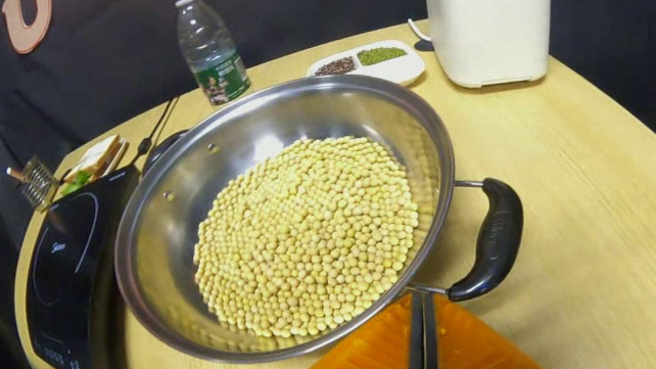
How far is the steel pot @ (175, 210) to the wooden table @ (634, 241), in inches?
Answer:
14.4 inches
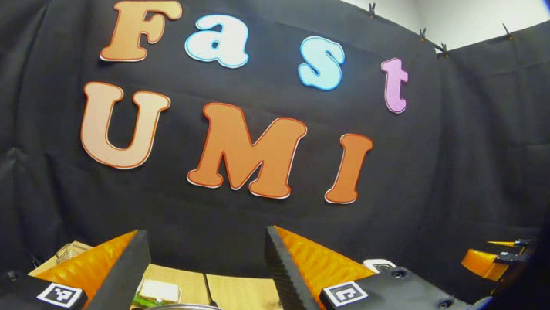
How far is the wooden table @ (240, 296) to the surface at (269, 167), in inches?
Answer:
23.0 inches
